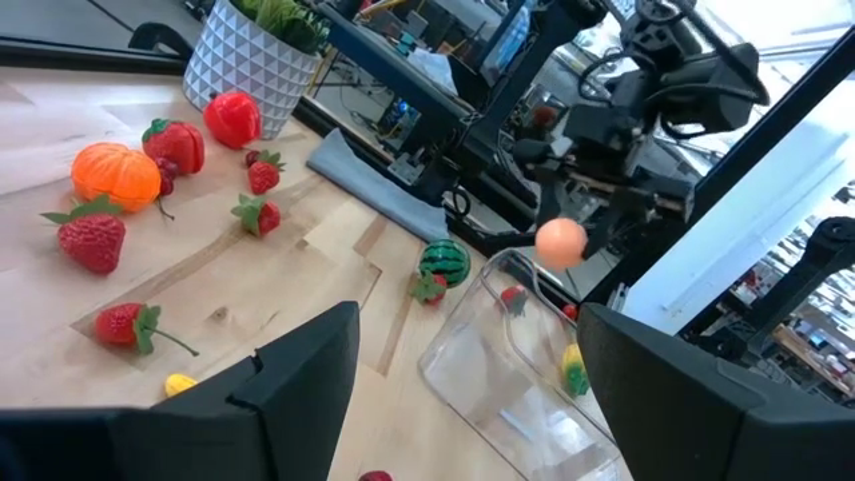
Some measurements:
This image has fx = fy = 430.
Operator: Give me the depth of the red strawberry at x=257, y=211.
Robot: 328 mm.
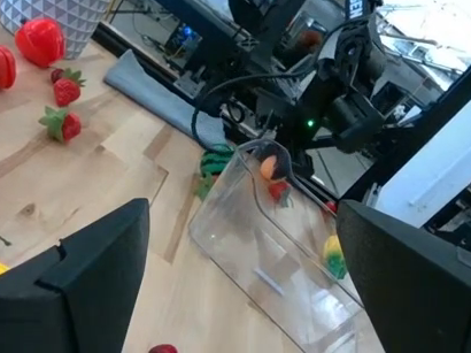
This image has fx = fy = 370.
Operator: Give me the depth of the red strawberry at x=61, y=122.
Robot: 326 mm.
